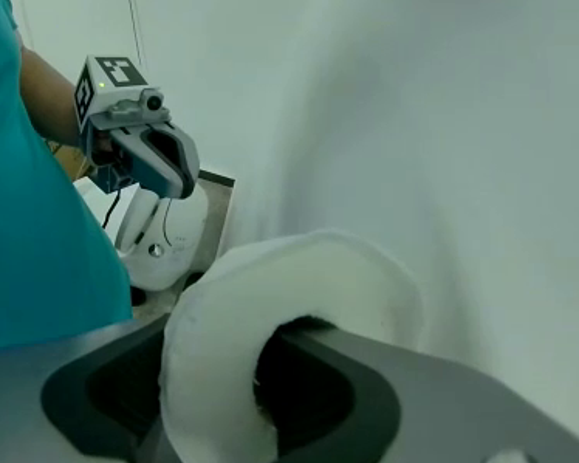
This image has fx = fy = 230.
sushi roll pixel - can't see any sushi roll
